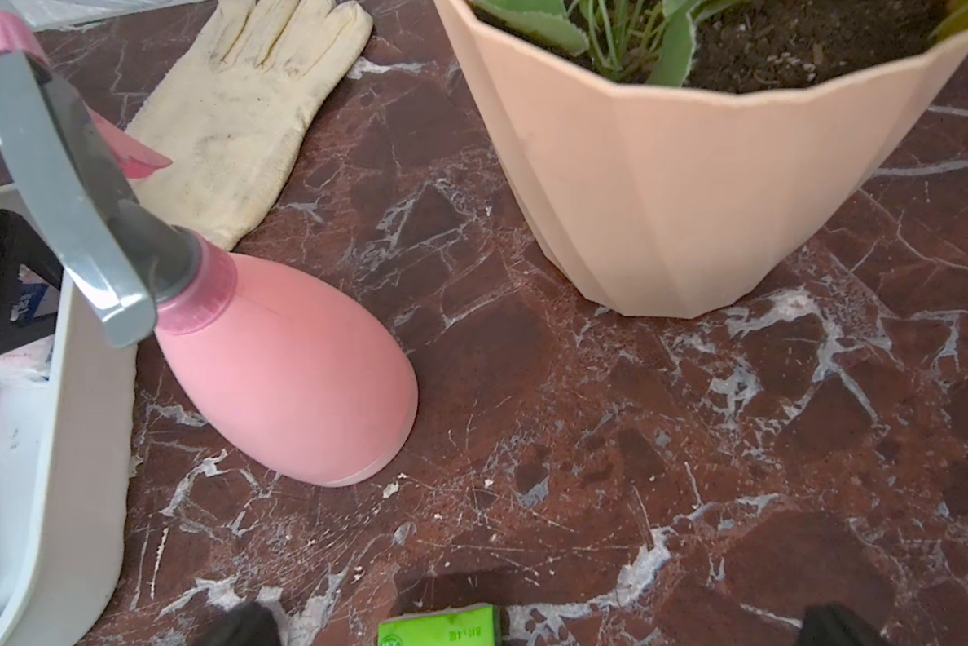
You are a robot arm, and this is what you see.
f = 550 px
**Question:** Sharing only one half of the picture, right or left, which half would mostly show the white storage box located at 52,458?
**Answer:** Left.

**Question:** If a hand at the photo's centre retreats from the white storage box located at 52,458, does it go left or right?
**Answer:** Right.

